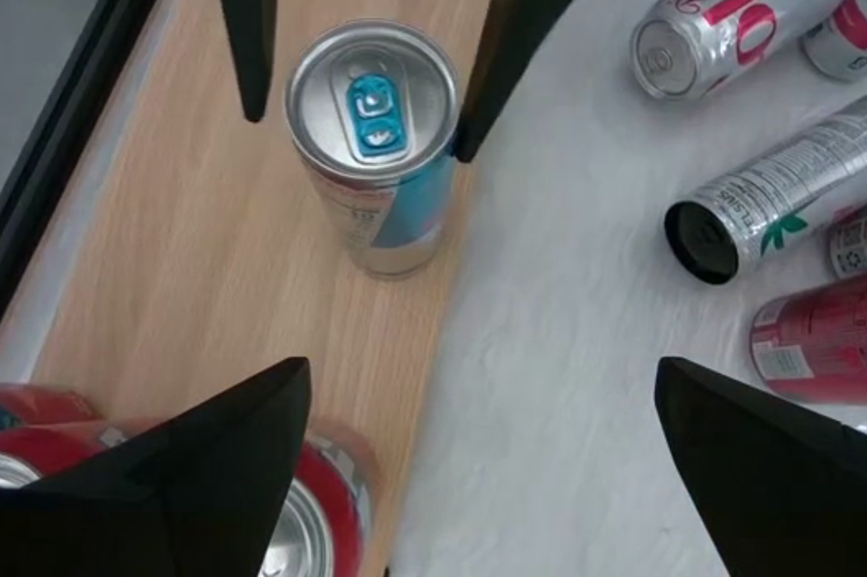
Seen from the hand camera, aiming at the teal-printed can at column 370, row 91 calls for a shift up.
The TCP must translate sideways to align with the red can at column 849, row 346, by 18.7 cm to the right.
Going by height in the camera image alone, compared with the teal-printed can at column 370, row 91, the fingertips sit lower.
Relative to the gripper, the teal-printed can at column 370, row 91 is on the left.
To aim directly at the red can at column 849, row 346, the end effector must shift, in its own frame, down.
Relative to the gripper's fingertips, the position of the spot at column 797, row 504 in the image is lower.
